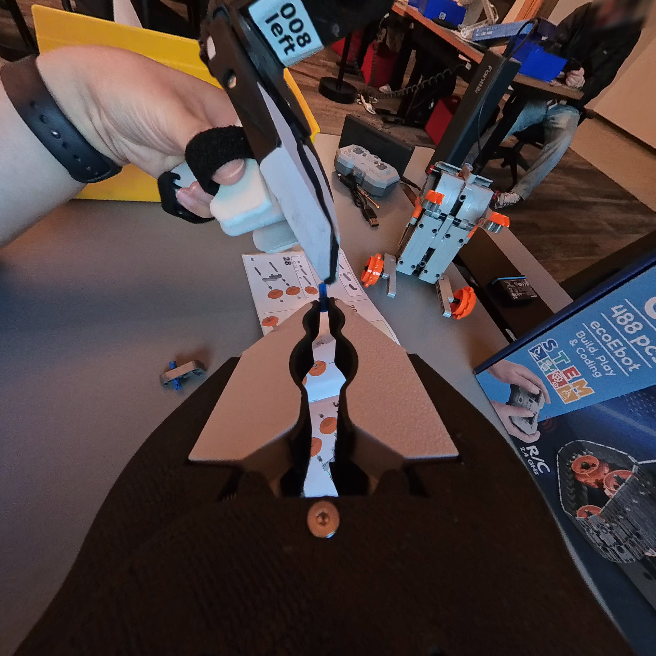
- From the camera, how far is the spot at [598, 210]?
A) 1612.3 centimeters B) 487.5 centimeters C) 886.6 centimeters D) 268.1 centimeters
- D
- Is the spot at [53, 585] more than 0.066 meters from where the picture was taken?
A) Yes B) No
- A
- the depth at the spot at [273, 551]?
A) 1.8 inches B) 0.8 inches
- A
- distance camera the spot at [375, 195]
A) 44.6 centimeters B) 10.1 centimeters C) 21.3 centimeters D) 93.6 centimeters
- A
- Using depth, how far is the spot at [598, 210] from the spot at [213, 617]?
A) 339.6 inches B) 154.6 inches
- B
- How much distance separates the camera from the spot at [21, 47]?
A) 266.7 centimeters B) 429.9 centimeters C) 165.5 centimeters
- C
